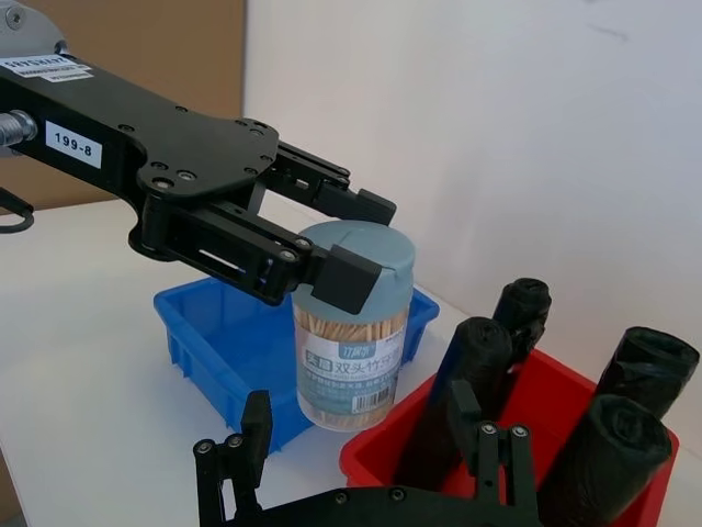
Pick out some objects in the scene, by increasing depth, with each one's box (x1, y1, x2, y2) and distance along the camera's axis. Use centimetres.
1. black plastic bag roll: [539, 395, 672, 527], 21.6 cm
2. black plastic bag roll: [394, 317, 512, 491], 26.2 cm
3. black plastic bag roll: [597, 327, 700, 418], 28.7 cm
4. black plastic bag roll: [492, 278, 552, 363], 33.8 cm
5. red plastic basket: [340, 350, 679, 527], 42.1 cm
6. blue plastic basket: [155, 278, 439, 451], 46.7 cm

